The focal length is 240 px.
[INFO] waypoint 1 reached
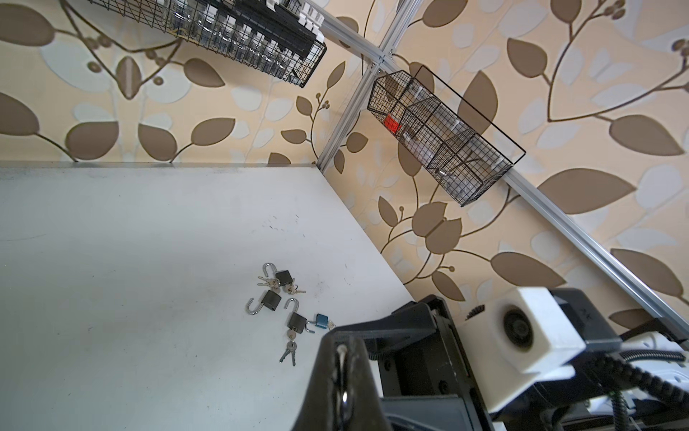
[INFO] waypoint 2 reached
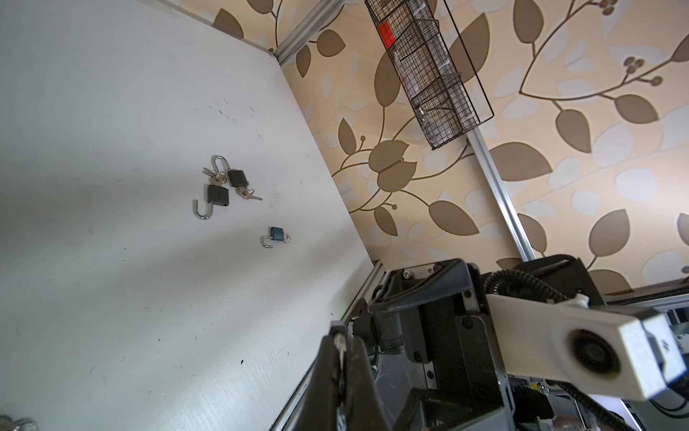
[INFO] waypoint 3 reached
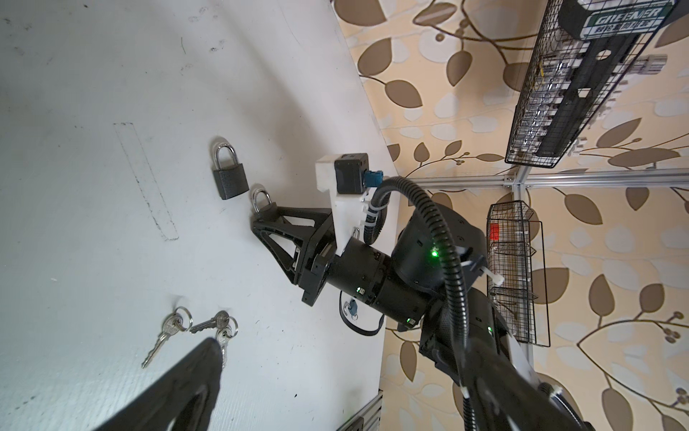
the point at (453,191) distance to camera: 0.955 m
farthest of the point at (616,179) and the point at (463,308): the point at (616,179)
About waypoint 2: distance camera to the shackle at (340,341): 0.090 m
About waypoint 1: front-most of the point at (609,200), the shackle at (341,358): the shackle at (341,358)
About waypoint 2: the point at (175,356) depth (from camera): 0.284 m
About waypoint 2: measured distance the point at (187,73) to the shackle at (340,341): 0.552 m
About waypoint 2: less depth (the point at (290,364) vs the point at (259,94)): the point at (290,364)
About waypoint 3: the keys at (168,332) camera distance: 0.203 m
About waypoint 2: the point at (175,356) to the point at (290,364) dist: 0.181 m
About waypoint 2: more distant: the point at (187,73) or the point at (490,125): the point at (490,125)
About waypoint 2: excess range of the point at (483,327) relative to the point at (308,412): 0.107 m
